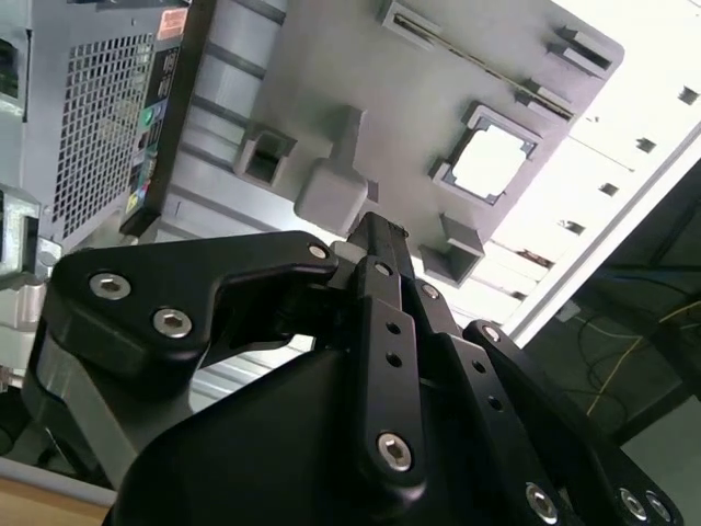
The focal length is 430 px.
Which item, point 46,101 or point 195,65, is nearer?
point 46,101

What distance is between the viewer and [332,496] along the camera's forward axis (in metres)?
0.06

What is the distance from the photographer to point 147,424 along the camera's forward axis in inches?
2.56

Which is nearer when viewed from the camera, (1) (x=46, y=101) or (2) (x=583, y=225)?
(1) (x=46, y=101)

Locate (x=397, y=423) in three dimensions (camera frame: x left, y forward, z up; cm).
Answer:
(-0.8, 6.8, -2.6)

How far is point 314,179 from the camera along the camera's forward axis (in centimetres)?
20.1

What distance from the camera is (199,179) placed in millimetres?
359

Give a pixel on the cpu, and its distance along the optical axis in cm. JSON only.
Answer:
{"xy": [492, 162], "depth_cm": 31.9}

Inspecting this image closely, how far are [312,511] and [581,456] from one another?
5.9cm

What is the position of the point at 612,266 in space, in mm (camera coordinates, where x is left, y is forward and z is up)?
(-769, 1253, -18)

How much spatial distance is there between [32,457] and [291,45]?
92.61 inches

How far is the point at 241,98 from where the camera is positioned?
12.72 inches

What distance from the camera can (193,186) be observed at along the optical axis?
363mm

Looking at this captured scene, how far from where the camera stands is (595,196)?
351 millimetres

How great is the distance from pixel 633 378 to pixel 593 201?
1.55m

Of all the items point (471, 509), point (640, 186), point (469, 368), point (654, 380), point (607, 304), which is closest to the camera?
point (471, 509)

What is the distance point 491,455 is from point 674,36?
346 mm

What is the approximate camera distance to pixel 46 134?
0.19 m
